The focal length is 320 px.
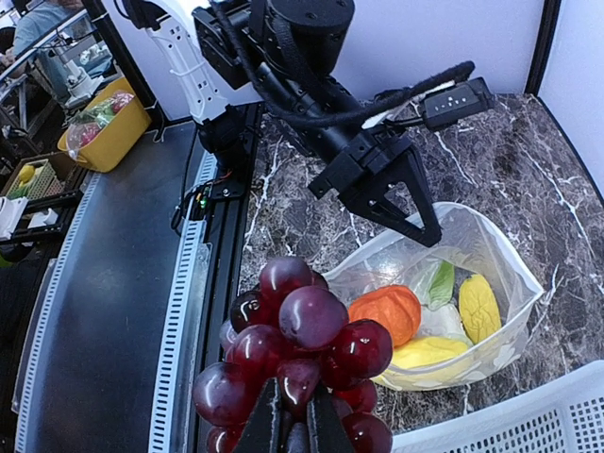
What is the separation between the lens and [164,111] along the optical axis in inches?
31.59

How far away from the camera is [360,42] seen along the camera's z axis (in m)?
0.631

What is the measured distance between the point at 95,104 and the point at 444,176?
93.7cm

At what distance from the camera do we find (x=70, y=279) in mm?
599

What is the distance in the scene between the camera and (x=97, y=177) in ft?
2.542

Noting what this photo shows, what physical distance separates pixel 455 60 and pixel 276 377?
2.668 feet

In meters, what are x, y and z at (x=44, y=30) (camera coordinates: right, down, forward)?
(-0.665, -0.526, 0.574)

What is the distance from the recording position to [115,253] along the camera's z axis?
1.998ft

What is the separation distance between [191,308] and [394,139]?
0.421 m

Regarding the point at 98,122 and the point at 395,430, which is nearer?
the point at 395,430

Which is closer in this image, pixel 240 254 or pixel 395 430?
pixel 395 430

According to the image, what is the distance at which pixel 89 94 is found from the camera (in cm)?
108.9

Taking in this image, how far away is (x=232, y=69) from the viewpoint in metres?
0.247

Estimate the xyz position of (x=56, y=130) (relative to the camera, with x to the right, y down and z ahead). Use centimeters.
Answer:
(-255.2, -103.8, 272.8)

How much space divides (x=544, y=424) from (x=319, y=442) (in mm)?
458

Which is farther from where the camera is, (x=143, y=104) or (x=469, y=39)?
(x=143, y=104)

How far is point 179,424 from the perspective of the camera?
401 mm
